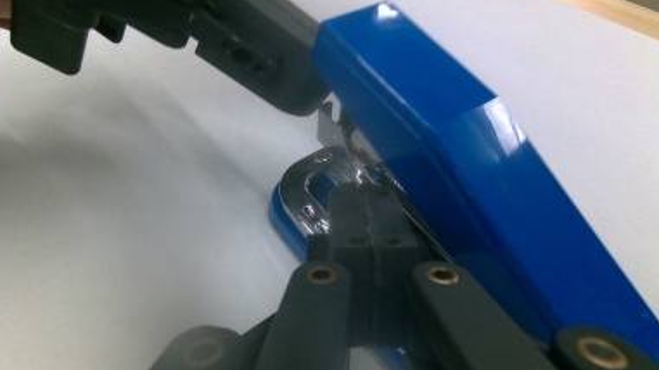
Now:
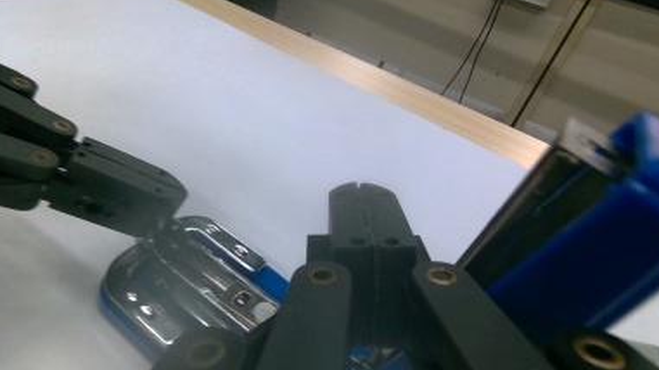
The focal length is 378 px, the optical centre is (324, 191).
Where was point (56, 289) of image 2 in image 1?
[229, 190]
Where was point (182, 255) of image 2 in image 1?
[366, 171]
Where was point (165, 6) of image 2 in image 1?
out of view
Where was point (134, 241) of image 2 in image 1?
[306, 153]
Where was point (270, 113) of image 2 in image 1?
[459, 31]
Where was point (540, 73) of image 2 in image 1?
out of view
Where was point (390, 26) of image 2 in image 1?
out of view
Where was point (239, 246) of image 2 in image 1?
hidden
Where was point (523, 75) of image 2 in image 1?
out of view
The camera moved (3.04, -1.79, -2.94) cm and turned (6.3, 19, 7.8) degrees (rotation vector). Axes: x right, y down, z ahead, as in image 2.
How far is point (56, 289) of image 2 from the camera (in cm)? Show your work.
Match in image 1: (229, 190)
Lens distortion: small
Without the rotation = (229, 190) rotated by (-6.3, -19, -7.8) degrees = (80, 260)
Parallax in y = 260 - 289 = -29 px
Pixels from centre = 260 - 191 = 69 px
Depth = (focal length * move down - pixels from centre * move ahead) / parallax = (378 * (-1.79) - 69 * (-2.94)) / (-29) = (-676.62 - (-202.86)) / (-29) = -473.76 / (-29) = 16.3 cm
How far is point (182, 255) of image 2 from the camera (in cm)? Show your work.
Match in image 1: (366, 171)
Lens distortion: small
Without the rotation = (366, 171) rotated by (-6.3, -19, -7.8) degrees = (239, 216)
Parallax in x = 239 - 182 = 57 px
Pixels from centre = 239 - 324 = -85 px
Depth = (focal length * move right - pixels from centre * move ahead) / parallax = (378 * 3.04 - (-85) * (-2.94)) / 57 = (1149.12 - 249.9) / 57 = 899.22 / 57 = 15.8 cm
